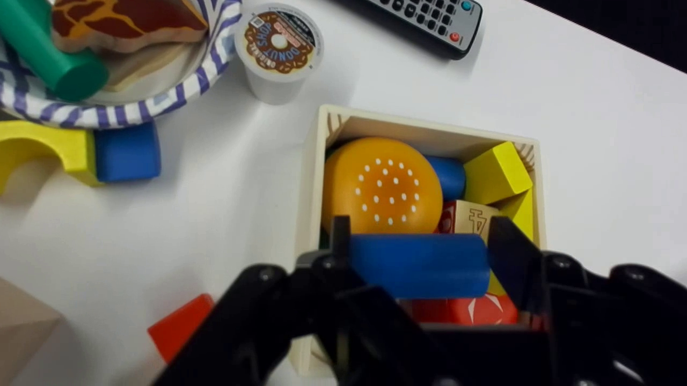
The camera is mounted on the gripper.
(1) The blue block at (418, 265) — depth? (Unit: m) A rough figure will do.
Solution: 0.17 m.
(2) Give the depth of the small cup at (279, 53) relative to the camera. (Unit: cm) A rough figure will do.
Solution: 22 cm.
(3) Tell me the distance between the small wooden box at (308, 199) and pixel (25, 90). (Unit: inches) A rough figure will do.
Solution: 6 in.
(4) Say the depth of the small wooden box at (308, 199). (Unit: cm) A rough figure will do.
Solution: 21 cm.
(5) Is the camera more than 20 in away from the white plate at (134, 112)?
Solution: No.
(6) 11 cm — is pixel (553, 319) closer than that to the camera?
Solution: Yes.
